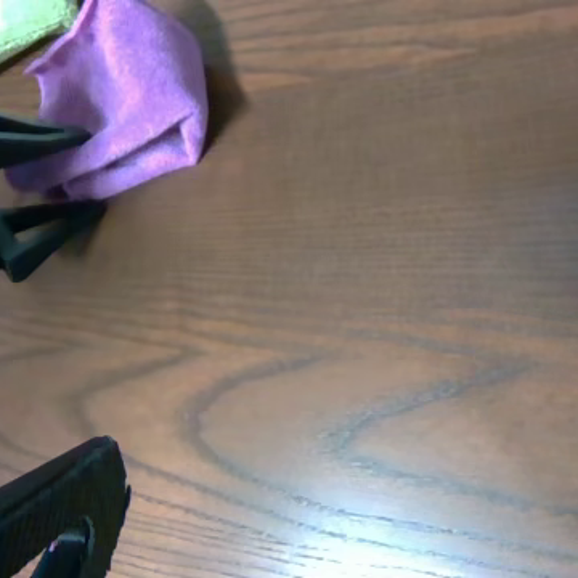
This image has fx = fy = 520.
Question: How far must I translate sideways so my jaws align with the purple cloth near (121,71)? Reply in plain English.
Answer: About 160 mm left.

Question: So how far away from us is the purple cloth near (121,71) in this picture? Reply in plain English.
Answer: That's 331 mm.

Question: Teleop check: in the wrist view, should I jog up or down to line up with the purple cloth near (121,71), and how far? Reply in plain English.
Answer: Looks like 59 mm up.

